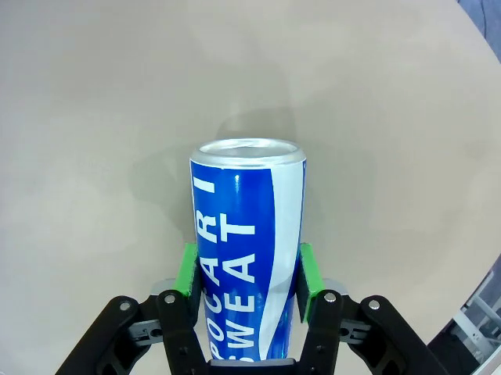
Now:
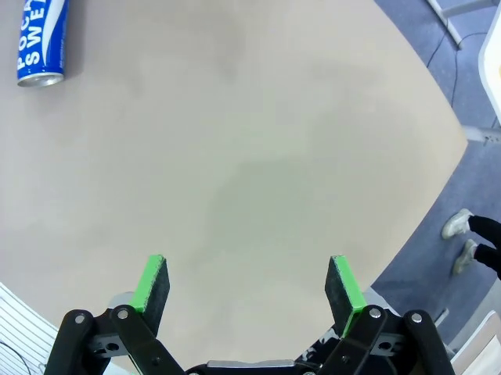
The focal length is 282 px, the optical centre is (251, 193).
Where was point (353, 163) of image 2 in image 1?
[411, 245]
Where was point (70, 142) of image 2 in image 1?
[22, 281]
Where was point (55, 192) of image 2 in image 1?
[34, 327]
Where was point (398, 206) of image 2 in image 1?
[461, 271]
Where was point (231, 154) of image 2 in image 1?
hidden
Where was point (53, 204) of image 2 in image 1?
[37, 337]
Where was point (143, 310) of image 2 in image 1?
on the gripper
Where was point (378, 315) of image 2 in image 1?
on the gripper
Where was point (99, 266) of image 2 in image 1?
out of view
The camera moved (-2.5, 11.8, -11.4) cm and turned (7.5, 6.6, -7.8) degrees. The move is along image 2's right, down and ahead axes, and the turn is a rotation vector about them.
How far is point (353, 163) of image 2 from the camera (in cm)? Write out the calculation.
Same point in image 1: (411, 245)
Lens distortion: too large to triangulate
Estimated depth: about 31.5 cm
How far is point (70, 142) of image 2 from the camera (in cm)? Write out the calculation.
Same point in image 1: (22, 281)
Lens distortion: too large to triangulate
Estimated depth: about 24.9 cm
